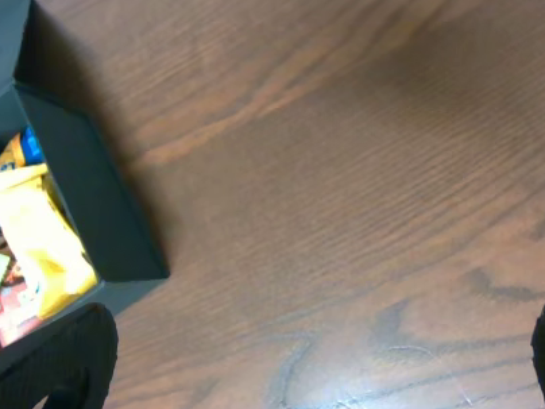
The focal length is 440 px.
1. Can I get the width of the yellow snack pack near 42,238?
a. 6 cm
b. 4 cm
b
